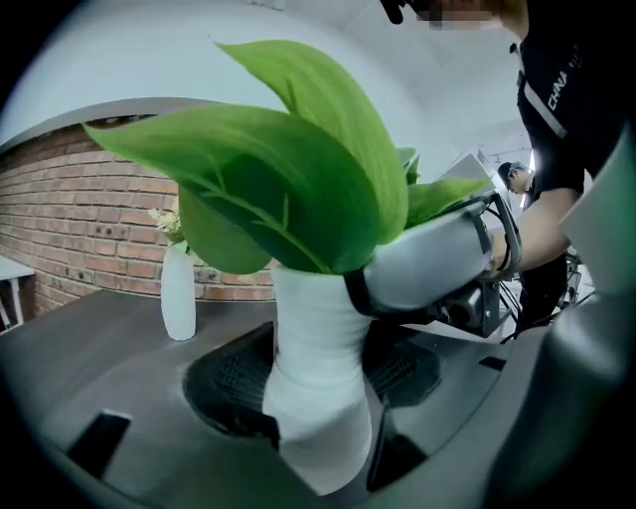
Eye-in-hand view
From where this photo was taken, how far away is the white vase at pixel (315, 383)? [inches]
2.4in.
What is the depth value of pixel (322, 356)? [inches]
2.4in.
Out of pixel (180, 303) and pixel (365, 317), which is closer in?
Pixel (365, 317).
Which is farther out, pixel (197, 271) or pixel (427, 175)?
Pixel (427, 175).
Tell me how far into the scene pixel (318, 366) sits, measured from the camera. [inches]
2.4in.
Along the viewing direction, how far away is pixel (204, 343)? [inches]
9.6in.
